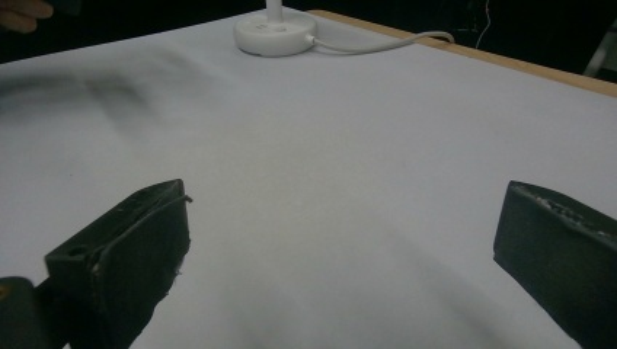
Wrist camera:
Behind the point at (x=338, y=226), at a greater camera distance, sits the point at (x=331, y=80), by 16.1 centimetres.
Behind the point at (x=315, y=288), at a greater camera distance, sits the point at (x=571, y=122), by 11.7 centimetres.
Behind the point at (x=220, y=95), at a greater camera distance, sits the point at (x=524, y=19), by 112.8 centimetres.
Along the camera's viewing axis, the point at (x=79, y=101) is 33.2 centimetres out.
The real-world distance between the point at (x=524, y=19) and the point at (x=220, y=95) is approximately 170.2 centimetres.
